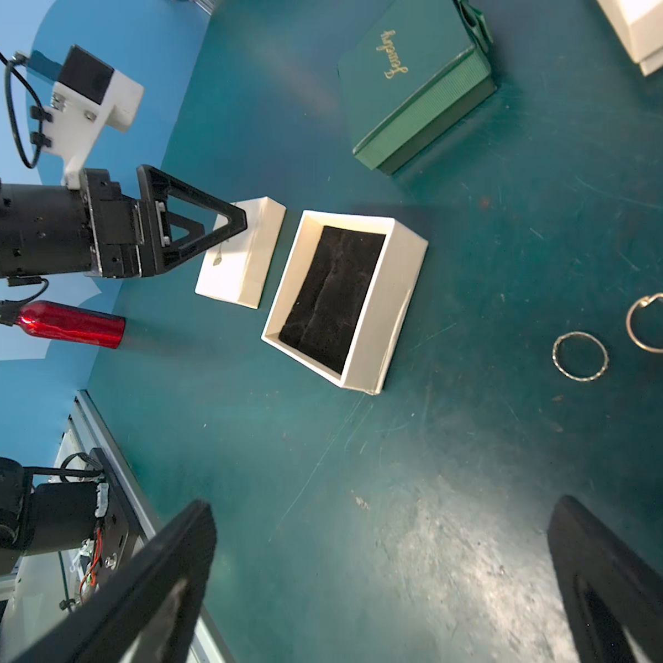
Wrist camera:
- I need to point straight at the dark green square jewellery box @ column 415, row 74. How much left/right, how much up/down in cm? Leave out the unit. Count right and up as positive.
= 1.7, 10.9
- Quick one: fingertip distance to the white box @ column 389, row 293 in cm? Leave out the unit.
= 12.3
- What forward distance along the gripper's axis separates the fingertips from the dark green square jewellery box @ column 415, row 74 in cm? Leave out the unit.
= 17.7
